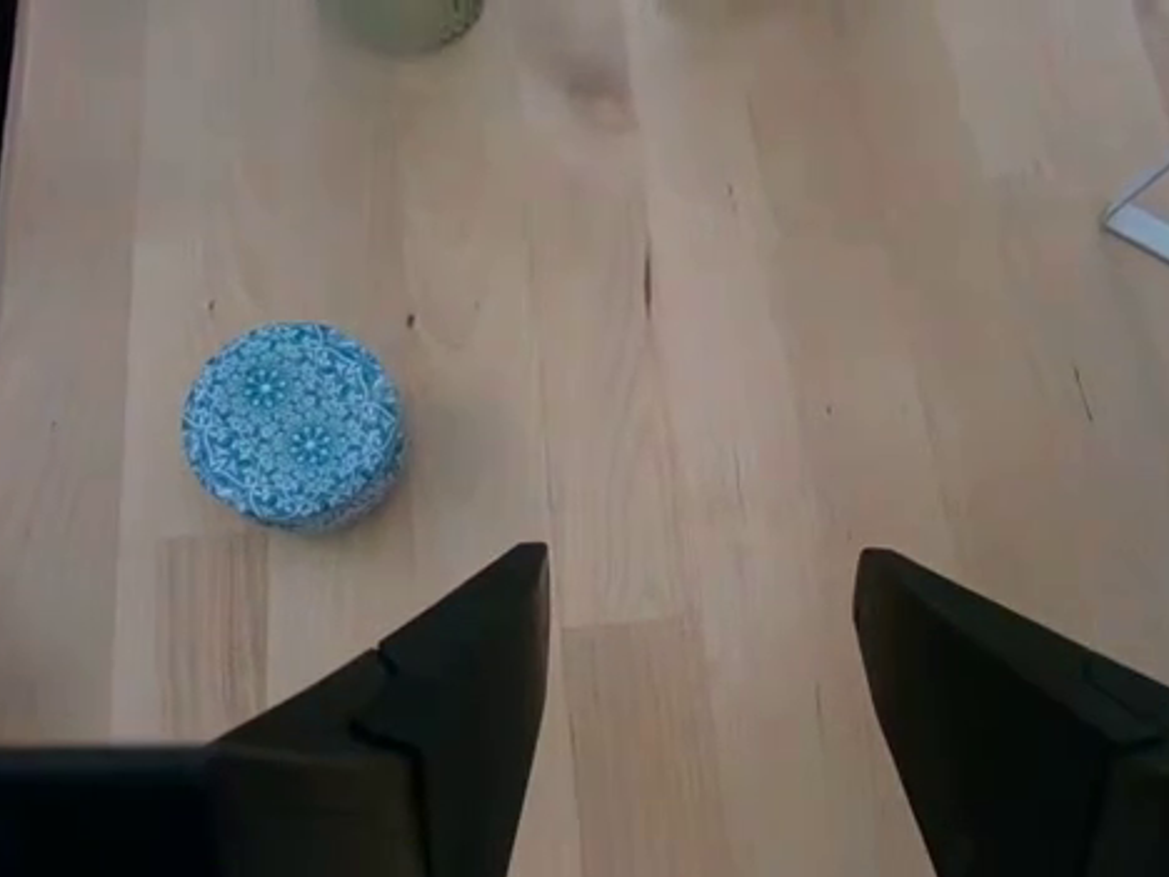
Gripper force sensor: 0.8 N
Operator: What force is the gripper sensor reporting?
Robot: 0.8 N
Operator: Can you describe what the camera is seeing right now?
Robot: The camera looks down at a light wooden surface made of joined planks, with a blue and white patterned tin on the left. Two dark gripper fingers reach in from the bottom of the view. Part of a green object shows at the top edge, and the corner of a pale-edged object shows at the right.
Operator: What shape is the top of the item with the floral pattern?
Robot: Its top is round.
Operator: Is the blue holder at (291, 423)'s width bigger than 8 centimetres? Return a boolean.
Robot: false
